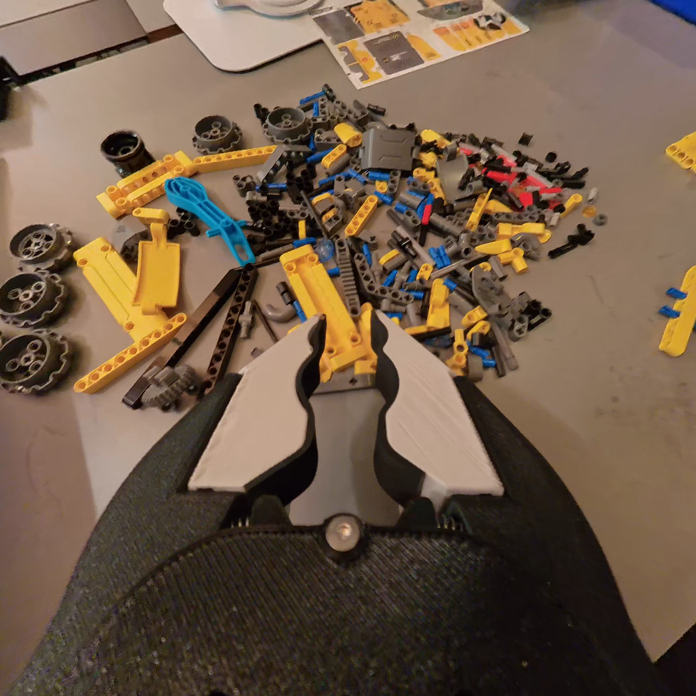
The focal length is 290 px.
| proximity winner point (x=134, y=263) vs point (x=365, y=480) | Point (x=365, y=480) |
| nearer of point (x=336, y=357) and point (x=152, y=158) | Point (x=336, y=357) |
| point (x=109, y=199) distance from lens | 215 mm |
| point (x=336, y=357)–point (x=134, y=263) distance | 159 mm |
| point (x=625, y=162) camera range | 232 mm |
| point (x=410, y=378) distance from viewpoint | 94 mm |
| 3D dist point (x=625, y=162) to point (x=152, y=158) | 377 mm |
